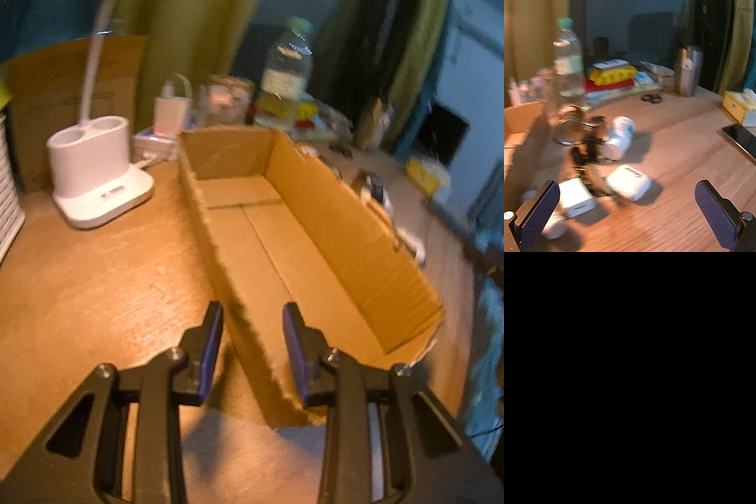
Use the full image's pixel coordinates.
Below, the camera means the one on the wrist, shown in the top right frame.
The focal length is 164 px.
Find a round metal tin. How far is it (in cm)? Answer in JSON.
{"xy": [570, 129], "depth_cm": 28.2}
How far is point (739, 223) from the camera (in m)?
0.056
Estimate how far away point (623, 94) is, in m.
0.487
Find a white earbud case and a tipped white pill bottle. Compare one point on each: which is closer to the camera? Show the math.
White earbud case: pixel (630, 182), depth: about 20.2 cm
Tipped white pill bottle: pixel (619, 140), depth: about 24.9 cm
Depths: 20.2 < 24.9
Closer to the camera: white earbud case
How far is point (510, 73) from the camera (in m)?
0.397
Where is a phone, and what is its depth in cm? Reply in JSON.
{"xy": [754, 150], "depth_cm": 25.4}
